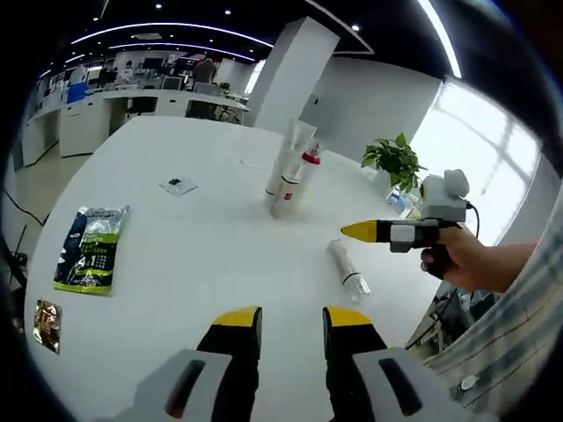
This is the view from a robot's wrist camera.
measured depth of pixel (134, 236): 0.20 m
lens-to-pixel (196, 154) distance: 0.46 m
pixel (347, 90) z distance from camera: 2.49 m
